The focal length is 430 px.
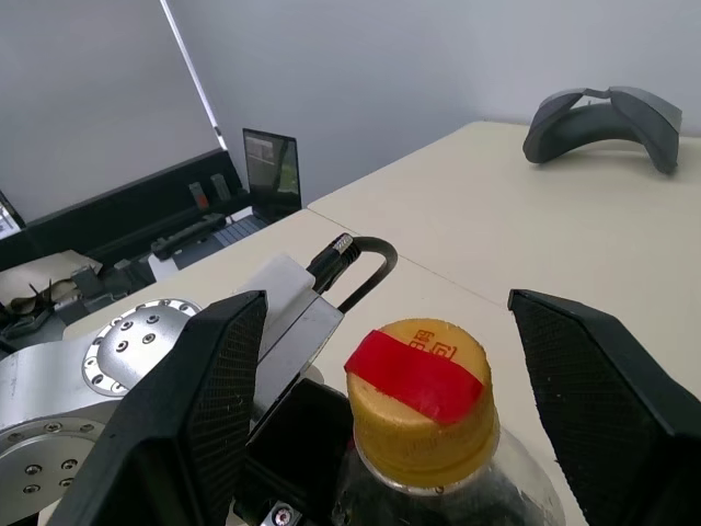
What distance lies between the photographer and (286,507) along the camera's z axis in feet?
0.405

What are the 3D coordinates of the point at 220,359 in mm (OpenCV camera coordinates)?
(-21, 16, 70)

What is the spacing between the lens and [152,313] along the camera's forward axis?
0.173 meters

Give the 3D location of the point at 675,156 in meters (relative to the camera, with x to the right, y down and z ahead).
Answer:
(0.347, -0.115, 0.463)

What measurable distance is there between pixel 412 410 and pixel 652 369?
3.9 centimetres

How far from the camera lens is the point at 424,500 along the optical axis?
0.092 meters

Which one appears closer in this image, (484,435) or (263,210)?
(484,435)

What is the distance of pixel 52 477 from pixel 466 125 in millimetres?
786

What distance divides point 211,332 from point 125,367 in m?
0.105

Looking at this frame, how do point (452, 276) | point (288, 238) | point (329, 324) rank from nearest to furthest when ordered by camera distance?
point (329, 324) → point (452, 276) → point (288, 238)

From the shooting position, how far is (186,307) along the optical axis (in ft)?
0.576

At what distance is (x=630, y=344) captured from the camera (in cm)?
7.0

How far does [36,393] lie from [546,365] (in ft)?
0.569

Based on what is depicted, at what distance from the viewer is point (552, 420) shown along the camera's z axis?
82 mm

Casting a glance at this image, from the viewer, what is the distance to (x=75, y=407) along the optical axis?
154 mm

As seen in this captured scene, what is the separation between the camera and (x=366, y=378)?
88mm

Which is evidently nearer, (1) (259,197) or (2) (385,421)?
(2) (385,421)
